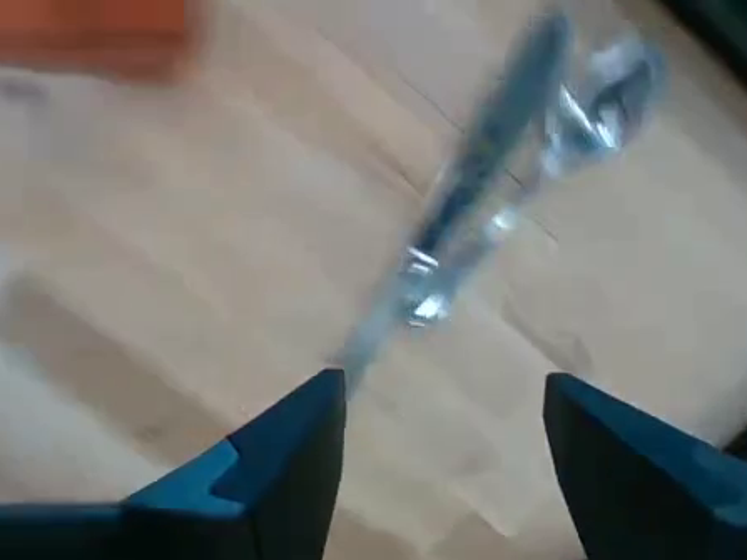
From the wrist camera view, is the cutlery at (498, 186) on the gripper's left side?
Nope
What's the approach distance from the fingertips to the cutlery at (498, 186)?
0.150m
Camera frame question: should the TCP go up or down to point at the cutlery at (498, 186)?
Up
